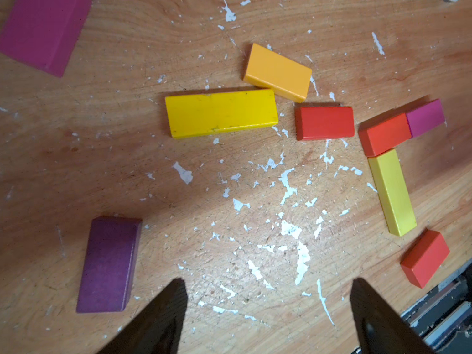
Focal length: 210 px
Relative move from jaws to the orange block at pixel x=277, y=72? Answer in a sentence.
The displacement from the fingertips to the orange block at pixel x=277, y=72 in the end-effector frame is 0.4 inches right, 3.0 inches up and 5.6 inches forward.

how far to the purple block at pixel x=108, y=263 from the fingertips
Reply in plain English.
Straight-line range from the fingertips to the purple block at pixel x=108, y=263: 4.8 inches.

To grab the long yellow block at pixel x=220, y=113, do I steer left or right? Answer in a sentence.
To line up with the long yellow block at pixel x=220, y=113, the gripper must shift left.

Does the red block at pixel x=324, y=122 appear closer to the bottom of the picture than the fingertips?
No.

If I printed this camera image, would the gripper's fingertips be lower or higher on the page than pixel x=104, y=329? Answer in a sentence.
In the camera image, the gripper's fingertips appear higher than pixel x=104, y=329.

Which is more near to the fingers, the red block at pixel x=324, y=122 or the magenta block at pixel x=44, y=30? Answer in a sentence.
Relative to the fingertips, the closer of the red block at pixel x=324, y=122 and the magenta block at pixel x=44, y=30 is the red block.

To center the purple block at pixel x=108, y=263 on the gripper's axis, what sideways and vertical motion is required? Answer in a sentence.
To center the purple block at pixel x=108, y=263 on the tool axis, the gripper moves 4.4 inches left and 1.3 inches down.

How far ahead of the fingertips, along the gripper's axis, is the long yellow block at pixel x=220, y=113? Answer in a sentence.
Looking down the gripper's axis, the fingertips are behind the long yellow block at pixel x=220, y=113 by 4.4 inches.

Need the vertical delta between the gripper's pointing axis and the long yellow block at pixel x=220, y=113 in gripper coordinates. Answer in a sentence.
To bring the jaws onto the long yellow block at pixel x=220, y=113 vertically in the wrist view, the gripper should travel 1.9 inches up.

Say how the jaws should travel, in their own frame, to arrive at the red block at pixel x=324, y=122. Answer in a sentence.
In the end effector's own frame, reaching the red block at pixel x=324, y=122 takes a move of 2.2 inches right, 1.3 inches up and 5.5 inches forward.

